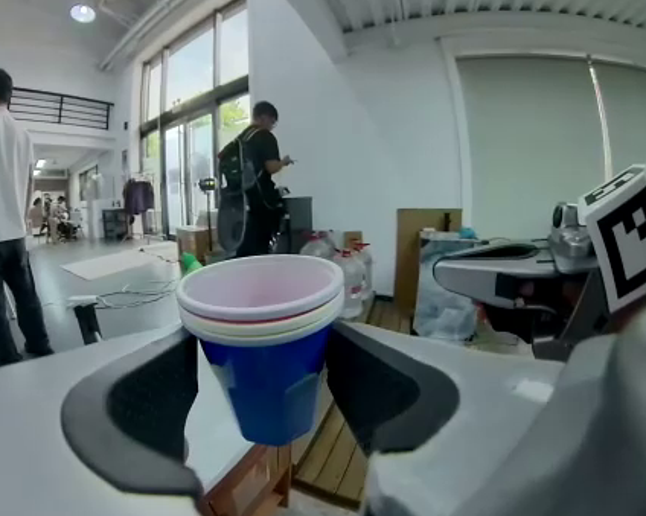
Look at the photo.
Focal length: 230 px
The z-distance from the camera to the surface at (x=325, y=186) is 2.44 m.
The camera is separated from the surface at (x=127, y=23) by 2.09 m.
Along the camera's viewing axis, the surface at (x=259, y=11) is 1.94 m out.
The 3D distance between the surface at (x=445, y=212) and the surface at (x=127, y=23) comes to 6.75 m.
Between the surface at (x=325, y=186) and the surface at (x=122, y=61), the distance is 6.13 m.
